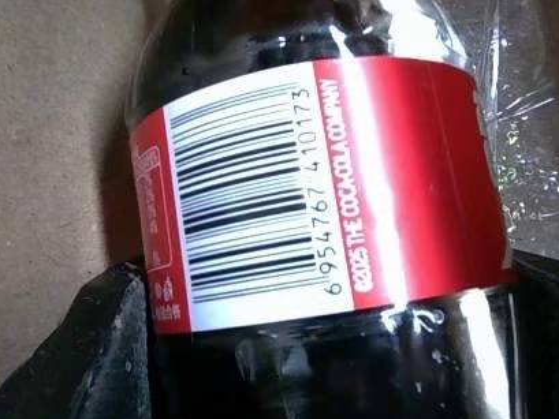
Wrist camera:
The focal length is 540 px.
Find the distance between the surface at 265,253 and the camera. Around 6.7cm
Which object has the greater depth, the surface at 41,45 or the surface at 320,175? The surface at 41,45
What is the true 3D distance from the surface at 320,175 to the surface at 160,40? Around 3.7cm
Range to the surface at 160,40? Around 8.5cm
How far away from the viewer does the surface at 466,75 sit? Around 8.1cm
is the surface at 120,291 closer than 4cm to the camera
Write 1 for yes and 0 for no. 0
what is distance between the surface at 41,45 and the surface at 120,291 Around 5.4cm
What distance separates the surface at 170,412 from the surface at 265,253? Around 3.7cm
